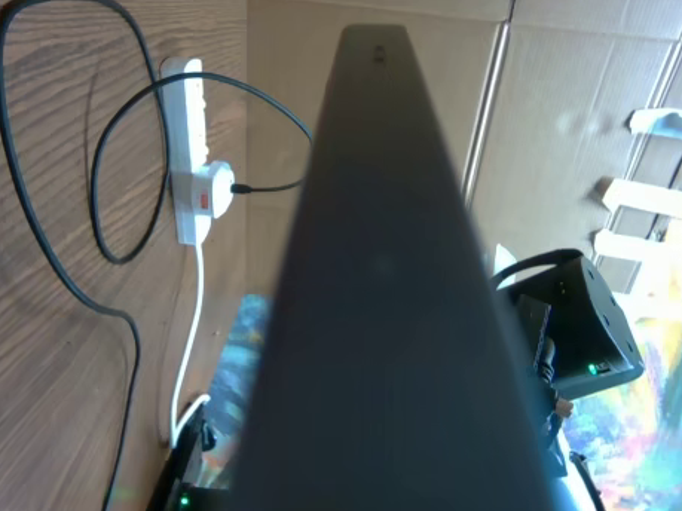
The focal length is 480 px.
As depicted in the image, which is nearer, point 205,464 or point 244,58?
point 205,464

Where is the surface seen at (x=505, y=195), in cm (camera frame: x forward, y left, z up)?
(97.4, -33.2, 12.1)

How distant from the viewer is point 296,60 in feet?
2.819

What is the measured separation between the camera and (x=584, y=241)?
1020 millimetres

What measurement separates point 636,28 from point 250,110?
0.696 m

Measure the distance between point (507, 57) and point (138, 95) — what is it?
0.716 metres

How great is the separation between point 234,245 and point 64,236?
21.85 inches

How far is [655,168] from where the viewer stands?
3.099 ft

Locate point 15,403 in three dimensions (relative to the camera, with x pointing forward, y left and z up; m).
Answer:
(0.286, 0.196, -0.089)

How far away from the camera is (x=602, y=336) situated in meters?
0.208

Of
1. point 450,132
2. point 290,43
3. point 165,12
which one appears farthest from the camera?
point 450,132

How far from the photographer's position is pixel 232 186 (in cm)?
55.4

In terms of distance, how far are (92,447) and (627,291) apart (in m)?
1.092

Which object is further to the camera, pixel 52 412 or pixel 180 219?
pixel 180 219

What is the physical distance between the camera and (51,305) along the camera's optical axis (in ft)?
1.034

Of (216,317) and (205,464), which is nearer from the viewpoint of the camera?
(205,464)

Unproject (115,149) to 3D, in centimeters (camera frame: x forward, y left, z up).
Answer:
(38.3, 18.1, 8.5)

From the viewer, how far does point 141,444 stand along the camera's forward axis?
50.7 centimetres

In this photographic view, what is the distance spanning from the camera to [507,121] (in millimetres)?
905

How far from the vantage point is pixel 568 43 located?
842 mm

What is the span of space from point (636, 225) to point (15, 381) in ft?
3.575

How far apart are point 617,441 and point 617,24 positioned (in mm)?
1061

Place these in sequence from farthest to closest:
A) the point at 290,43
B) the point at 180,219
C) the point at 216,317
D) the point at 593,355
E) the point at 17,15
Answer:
1. the point at 290,43
2. the point at 216,317
3. the point at 180,219
4. the point at 17,15
5. the point at 593,355
